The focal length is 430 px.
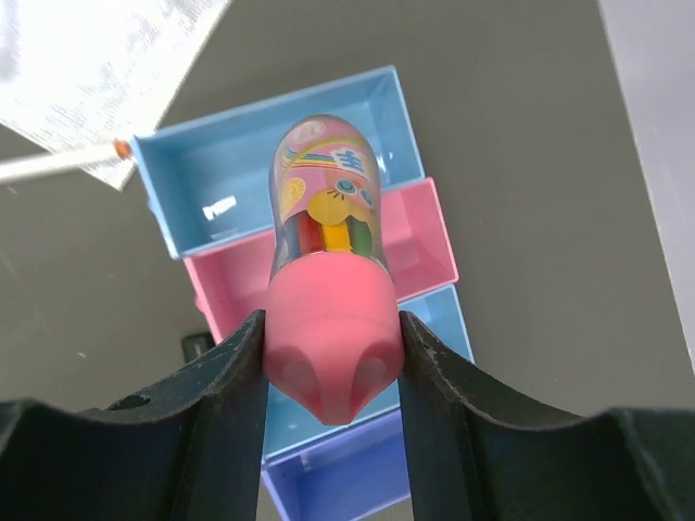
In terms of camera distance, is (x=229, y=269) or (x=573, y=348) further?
(x=573, y=348)

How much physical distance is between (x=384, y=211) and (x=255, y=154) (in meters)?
0.112

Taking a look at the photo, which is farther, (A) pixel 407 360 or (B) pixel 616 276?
(B) pixel 616 276

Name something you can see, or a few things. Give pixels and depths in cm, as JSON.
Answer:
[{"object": "glue stick", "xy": [326, 217], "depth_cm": 14.1}]

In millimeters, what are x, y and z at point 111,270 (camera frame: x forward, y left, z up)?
(323, 180, -5)

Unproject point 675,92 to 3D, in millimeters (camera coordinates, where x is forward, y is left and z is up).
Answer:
(334, -261, 136)

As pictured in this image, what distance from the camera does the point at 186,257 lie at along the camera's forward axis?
0.259m

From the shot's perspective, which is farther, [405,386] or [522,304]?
[522,304]

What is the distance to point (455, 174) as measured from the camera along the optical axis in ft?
1.188

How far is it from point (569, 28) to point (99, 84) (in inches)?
14.95

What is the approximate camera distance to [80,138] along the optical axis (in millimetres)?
305

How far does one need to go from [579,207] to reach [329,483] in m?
0.330

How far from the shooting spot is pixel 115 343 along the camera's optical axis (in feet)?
1.087

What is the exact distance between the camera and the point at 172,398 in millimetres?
76

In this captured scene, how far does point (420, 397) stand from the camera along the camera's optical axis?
10.1 cm

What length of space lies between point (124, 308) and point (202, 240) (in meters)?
0.082

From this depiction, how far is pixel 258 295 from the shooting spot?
0.343 meters

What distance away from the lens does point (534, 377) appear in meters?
0.409
